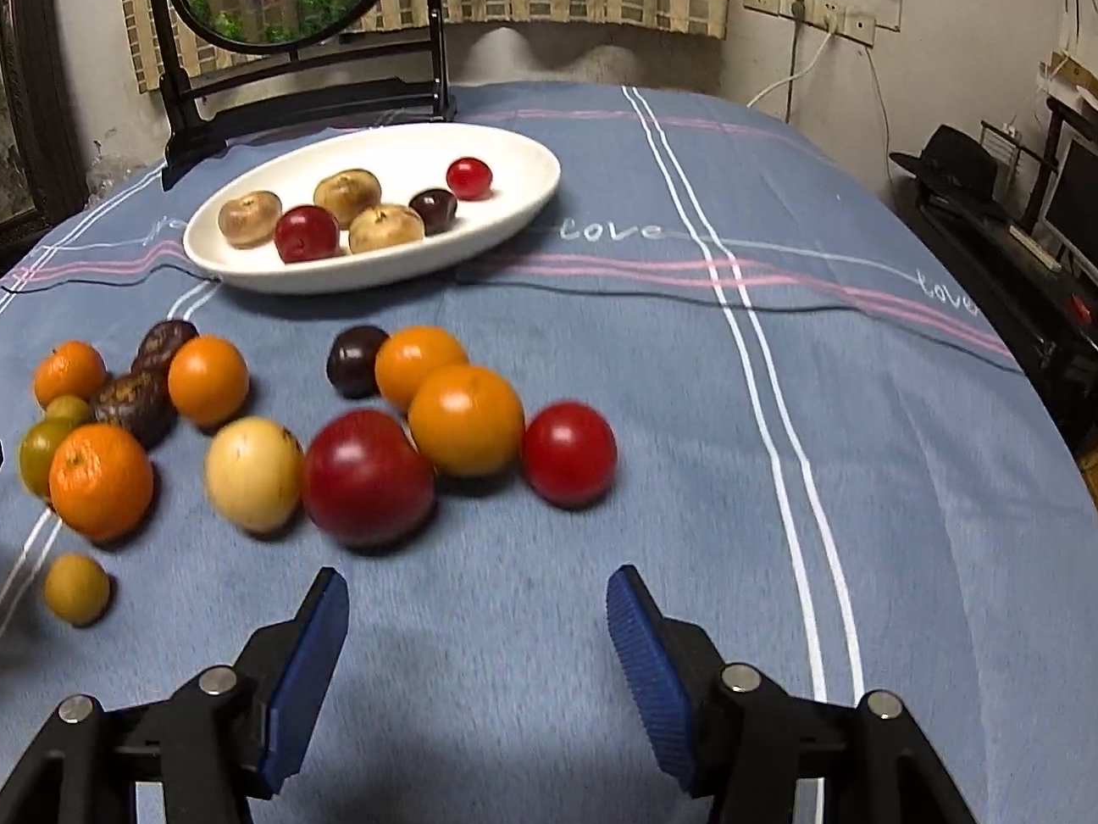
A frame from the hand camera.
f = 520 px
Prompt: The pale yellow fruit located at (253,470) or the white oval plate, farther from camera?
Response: The white oval plate

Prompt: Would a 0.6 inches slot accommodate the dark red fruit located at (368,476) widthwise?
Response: No

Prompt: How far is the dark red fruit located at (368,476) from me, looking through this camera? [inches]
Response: 5.7 inches

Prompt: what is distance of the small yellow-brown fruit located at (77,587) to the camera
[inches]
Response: 5.5 inches

